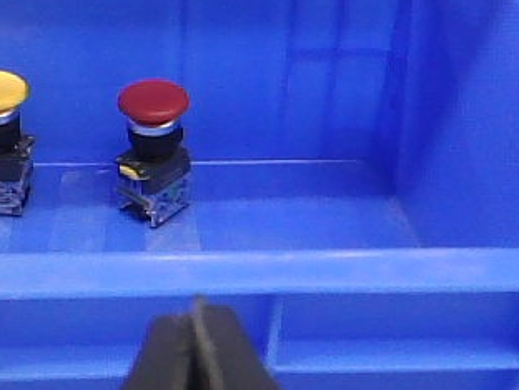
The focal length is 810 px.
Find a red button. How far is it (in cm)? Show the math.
Position in the image: (152, 102)
Opposite edges: (118, 102), (188, 102)
Size in pixels = 188 - 118 = 70 px
Real size ≈ 3.6 cm
Distance from the camera = focal length · real size / size in pixels = 810 · 3.6 / 70 = 41.7 cm
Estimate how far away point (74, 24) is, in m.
0.451
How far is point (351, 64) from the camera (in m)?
0.476
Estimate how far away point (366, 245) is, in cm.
43.8
